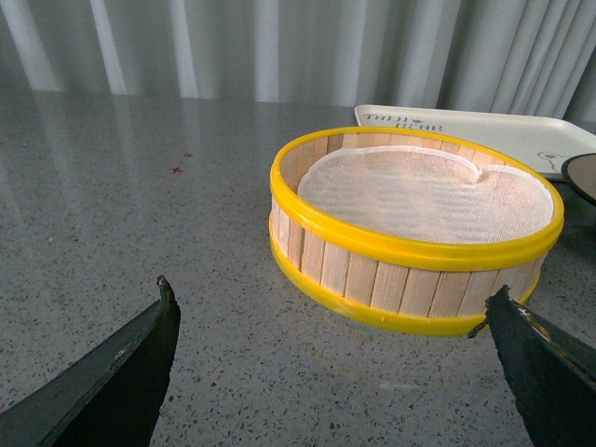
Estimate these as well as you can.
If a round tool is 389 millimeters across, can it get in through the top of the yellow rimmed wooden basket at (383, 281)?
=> No
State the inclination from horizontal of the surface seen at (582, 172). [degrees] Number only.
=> 29
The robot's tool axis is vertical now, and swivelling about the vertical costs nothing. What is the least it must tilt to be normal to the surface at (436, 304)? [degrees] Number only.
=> 89
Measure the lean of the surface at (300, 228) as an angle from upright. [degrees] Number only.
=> 3
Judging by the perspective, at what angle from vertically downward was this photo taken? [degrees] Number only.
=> 59
